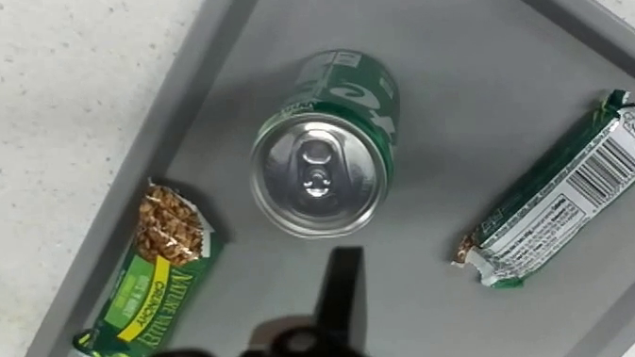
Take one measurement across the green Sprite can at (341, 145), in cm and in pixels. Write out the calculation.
Physical size ≈ 5.3 cm
Opposite edges: (257, 137), (393, 150)
Size in pixels = √((393 − 257)² + (150 − 137)²) = 137 px
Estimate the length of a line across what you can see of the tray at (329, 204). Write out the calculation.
Physical size ≈ 30.3 cm
Opposite edges: (148, 113), (622, 351)
Size in pixels = √((622 − 148)² + (351 − 113)²) = 530 px
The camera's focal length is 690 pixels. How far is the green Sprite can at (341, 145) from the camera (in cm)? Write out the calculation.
Distance = focal length × physical size ÷ size in pixels = 690 × 5.3 ÷ 137 = 26.7 cm
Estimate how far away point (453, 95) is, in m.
0.36
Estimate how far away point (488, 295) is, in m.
0.42
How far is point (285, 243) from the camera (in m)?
0.40
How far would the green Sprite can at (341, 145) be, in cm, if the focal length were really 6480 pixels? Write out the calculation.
Distance = focal length × physical size ÷ size in pixels = 6480 × 5.3 ÷ 137 = 250.7 cm
